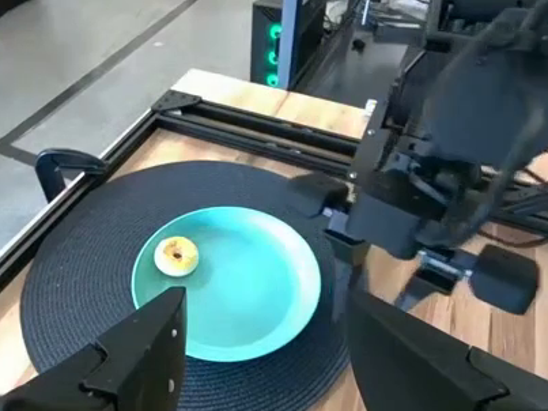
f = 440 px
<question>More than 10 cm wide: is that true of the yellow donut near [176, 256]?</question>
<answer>no</answer>
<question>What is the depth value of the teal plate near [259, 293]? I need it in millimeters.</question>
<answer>489 mm</answer>
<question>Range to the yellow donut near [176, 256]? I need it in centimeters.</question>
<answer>50.7 cm</answer>
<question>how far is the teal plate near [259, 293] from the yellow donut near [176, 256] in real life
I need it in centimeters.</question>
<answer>10.4 cm</answer>
